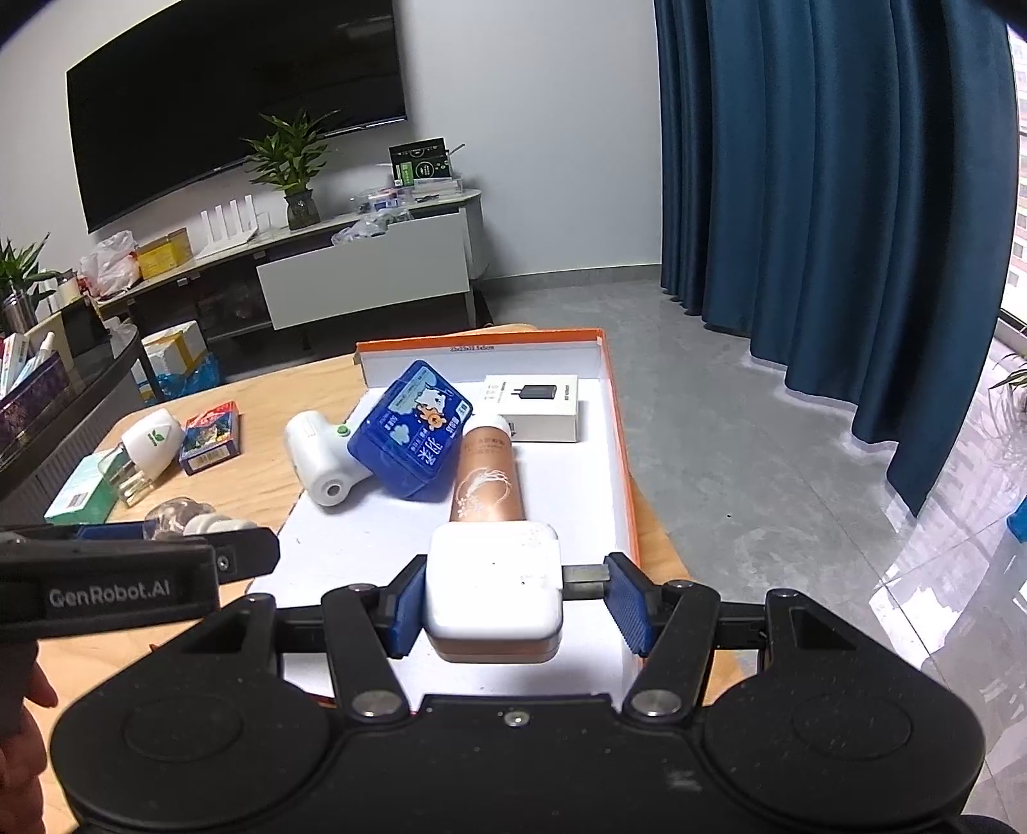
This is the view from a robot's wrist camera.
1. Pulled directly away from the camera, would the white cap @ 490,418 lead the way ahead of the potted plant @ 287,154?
no
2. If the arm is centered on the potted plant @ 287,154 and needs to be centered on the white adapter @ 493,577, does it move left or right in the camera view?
right
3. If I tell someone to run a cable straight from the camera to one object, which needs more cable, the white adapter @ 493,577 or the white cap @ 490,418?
the white cap
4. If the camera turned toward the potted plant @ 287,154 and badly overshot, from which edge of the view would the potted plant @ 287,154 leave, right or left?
right
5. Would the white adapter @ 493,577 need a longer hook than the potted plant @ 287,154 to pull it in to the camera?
no
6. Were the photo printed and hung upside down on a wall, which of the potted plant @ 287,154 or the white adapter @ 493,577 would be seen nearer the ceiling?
the white adapter
